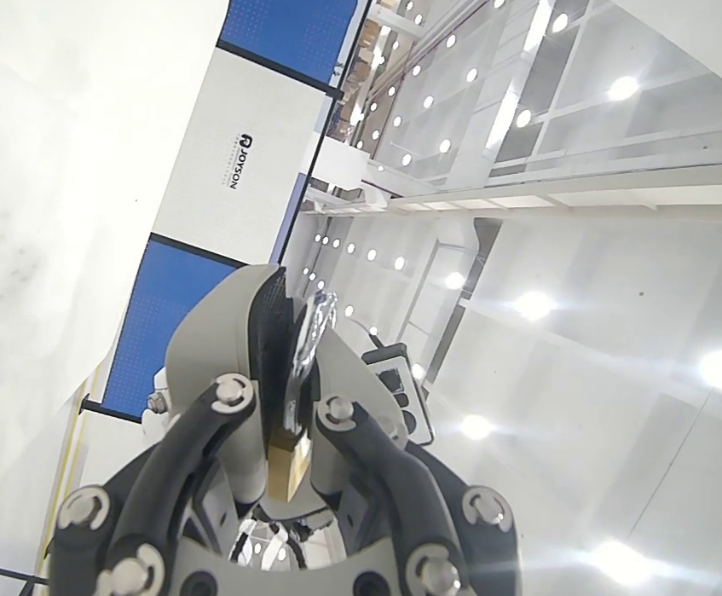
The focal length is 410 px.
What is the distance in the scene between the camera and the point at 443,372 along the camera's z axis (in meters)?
5.84

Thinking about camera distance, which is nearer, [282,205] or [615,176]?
[282,205]

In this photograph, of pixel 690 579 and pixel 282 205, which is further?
pixel 690 579

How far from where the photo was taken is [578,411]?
455.1 centimetres

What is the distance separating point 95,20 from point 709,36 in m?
4.33

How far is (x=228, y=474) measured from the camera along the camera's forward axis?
90 mm

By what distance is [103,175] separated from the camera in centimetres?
32.0

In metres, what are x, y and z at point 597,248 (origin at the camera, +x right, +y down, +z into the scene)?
(2.528, -0.527, 4.755)

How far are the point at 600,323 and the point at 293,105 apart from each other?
3.78m

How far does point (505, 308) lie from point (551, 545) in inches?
104.48

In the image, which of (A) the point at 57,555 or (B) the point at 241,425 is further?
(B) the point at 241,425

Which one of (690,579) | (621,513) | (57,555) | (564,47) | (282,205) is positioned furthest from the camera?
(564,47)

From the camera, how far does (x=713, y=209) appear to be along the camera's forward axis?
416.4cm

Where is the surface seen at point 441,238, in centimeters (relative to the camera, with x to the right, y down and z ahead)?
(113.8, -84.8, 608.1)

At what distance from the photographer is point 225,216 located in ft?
9.55

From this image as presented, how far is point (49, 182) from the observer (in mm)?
233

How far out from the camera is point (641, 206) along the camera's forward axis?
4590 mm

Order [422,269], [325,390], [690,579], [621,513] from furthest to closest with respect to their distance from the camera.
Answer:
[422,269] → [621,513] → [690,579] → [325,390]

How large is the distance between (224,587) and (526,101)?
6.12m

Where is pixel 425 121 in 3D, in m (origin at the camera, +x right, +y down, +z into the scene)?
(1.006, -2.772, 6.663)

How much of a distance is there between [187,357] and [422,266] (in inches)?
246.89

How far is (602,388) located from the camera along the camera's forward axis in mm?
4447

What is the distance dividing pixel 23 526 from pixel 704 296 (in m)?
5.93
